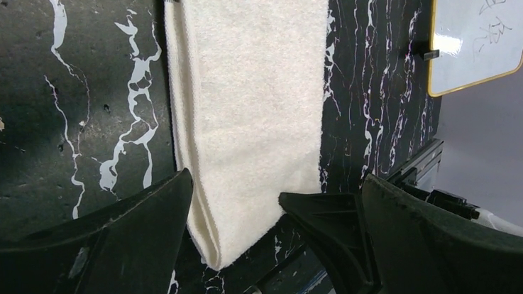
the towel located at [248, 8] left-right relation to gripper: Left
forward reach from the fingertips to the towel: 148 millimetres
